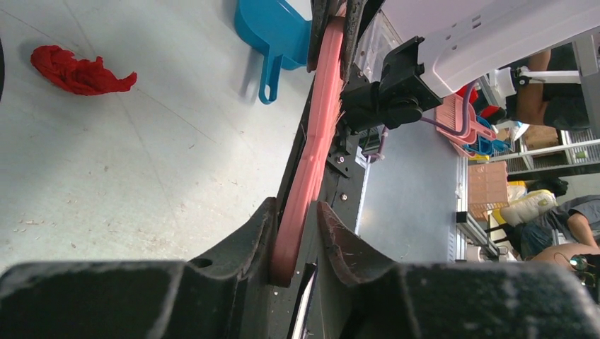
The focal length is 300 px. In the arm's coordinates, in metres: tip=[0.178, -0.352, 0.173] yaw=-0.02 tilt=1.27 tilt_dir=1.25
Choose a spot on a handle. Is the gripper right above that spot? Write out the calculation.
Handle: at (272, 63)
Going straight down, the gripper lands at: (167, 227)
Error right in the picture: about 0.095 m
Error up in the picture: about 0.200 m
Picture right, in the arm's axes = (cos(yaw), sin(yaw)) = (cos(-0.02), sin(-0.02)) = (1.000, -0.020)
Picture up, in the arm's axes = (-sin(yaw), cos(yaw)) = (0.020, 1.000)
Move = error right * picture right + error up * picture up = 0.095 * (1.000, -0.020) + 0.200 * (0.020, 1.000) = (0.099, 0.198) m
Goal = tip + move = (0.178, -0.352) + (0.099, 0.198) = (0.277, -0.154) m
Length of the move = sqrt(0.099^2 + 0.198^2) = 0.221 m
Lined up (within 0.02 m)? 0.221 >= 0.02, so no
